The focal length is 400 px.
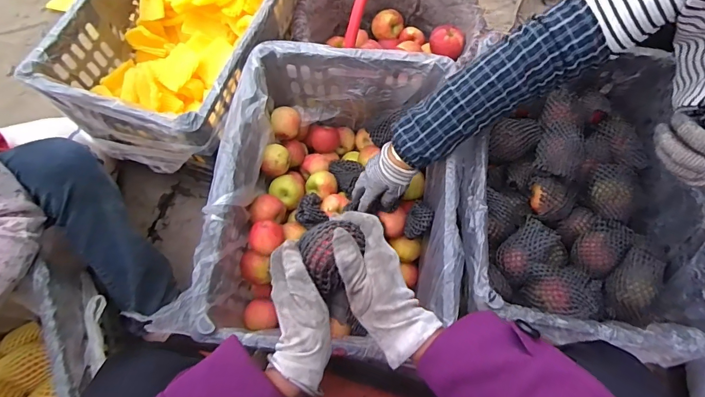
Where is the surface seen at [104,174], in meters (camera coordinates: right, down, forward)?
(-0.378, -0.036, 0.624)

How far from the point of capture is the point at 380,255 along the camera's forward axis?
1.266 feet

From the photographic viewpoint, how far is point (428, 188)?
2.349ft

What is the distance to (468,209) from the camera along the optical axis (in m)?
0.606

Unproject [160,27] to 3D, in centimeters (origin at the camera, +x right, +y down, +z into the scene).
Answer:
(-42.0, -37.6, 89.3)

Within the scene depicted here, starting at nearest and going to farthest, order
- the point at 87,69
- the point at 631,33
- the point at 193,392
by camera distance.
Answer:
the point at 193,392, the point at 631,33, the point at 87,69

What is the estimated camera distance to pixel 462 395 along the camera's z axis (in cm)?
34.9

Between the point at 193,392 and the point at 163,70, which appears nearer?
the point at 193,392

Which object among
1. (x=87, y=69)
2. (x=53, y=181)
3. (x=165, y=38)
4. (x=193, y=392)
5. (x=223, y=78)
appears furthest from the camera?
(x=165, y=38)

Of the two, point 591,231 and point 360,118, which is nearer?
point 591,231

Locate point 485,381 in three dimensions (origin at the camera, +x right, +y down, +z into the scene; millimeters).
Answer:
(113, 157, 344)

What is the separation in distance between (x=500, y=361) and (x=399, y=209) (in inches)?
15.75

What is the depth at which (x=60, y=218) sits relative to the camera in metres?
0.623

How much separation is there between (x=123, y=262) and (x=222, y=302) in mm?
220

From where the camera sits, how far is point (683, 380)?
27.89 inches

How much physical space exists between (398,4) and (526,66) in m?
0.589

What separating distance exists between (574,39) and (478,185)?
0.742 ft

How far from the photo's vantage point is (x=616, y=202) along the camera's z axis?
65.4 cm

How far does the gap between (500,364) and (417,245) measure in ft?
1.340

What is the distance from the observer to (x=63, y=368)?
1.800 feet

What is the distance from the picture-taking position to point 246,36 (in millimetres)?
722

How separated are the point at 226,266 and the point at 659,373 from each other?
0.790 metres

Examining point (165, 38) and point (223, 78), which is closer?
point (223, 78)
